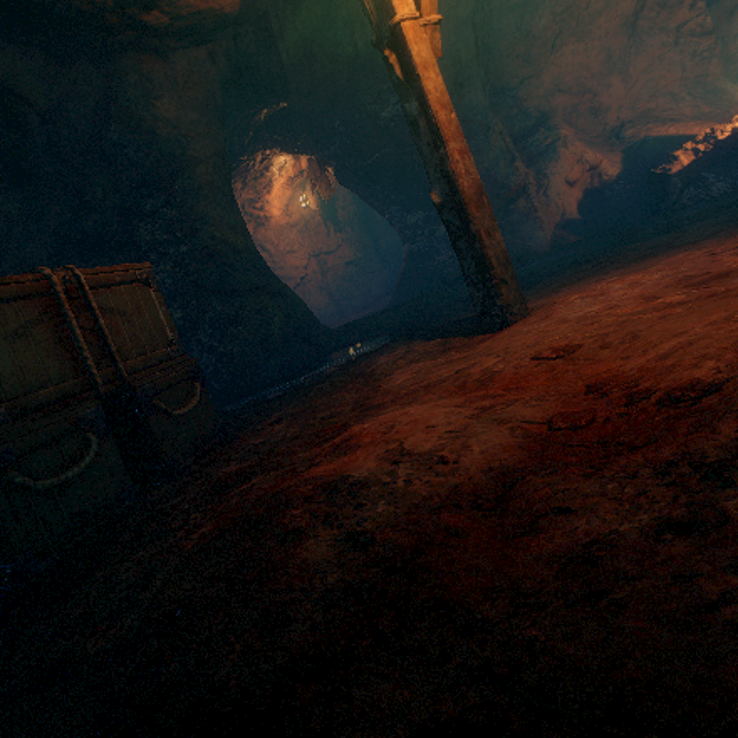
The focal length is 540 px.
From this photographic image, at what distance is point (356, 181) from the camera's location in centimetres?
1330

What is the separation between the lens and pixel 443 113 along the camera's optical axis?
15.8ft

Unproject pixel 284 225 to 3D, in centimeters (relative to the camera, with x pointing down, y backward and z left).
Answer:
(-487, -1780, 291)

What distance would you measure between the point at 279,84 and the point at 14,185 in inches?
183

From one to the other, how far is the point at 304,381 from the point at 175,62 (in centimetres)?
492

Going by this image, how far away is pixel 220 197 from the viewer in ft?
25.8

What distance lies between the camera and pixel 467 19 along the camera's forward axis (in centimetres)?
967

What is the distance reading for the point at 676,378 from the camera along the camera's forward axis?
7.42ft

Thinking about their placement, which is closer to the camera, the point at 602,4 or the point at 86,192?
the point at 86,192

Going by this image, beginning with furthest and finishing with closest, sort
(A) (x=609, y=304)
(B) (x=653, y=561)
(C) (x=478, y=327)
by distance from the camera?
(C) (x=478, y=327), (A) (x=609, y=304), (B) (x=653, y=561)

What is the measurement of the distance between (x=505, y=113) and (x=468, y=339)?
29.5 feet

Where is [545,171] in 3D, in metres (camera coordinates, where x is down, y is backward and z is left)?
(-4.23, -11.83, -3.72)

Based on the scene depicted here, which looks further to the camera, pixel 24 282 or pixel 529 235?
pixel 529 235

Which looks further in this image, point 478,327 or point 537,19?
point 537,19

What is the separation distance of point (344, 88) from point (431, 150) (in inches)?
274

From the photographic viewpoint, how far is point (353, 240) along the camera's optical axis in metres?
19.2

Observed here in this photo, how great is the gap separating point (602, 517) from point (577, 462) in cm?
38

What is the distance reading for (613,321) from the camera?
3621mm

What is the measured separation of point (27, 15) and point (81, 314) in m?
4.67

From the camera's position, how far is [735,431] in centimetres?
177

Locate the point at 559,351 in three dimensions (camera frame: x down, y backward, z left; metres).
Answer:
(-0.11, -3.45, -1.15)

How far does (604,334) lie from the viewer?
3361 mm

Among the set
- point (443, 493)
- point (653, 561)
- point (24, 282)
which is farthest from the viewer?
point (24, 282)
